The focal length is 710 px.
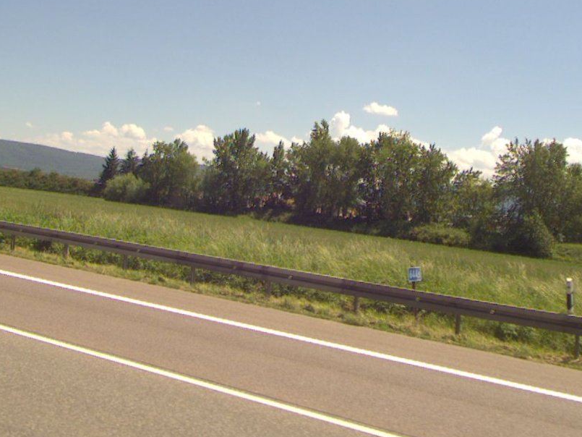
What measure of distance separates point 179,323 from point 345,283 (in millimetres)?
4444

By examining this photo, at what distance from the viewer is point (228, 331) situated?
10.3 m

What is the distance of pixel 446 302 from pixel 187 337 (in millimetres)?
5608

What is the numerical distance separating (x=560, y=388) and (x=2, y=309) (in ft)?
24.2

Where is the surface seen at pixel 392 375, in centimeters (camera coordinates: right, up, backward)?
(120, -181, -859)

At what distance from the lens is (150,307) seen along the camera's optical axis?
11678 mm

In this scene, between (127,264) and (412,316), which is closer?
(412,316)

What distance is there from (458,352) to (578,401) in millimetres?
2908

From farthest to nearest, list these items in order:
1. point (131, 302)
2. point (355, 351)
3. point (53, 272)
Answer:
point (53, 272), point (131, 302), point (355, 351)

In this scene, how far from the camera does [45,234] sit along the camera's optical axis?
17.8 meters

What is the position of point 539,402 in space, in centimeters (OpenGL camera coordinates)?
(279, -200, -825)

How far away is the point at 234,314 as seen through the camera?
12270mm

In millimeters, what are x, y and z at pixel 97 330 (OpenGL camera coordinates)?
(-2416, -1339, -8713)

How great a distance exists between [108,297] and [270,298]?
4.04 meters

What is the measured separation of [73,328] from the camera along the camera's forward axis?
8.59m

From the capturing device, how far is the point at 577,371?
441 inches

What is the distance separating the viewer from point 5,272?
46.1 ft

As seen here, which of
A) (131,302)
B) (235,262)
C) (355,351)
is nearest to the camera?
(355,351)

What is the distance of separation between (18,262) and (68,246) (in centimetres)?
181

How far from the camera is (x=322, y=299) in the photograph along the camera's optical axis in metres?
16.3

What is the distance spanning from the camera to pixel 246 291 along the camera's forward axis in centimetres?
1712

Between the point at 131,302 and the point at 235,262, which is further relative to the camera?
the point at 235,262

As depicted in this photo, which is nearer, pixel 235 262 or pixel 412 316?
pixel 412 316
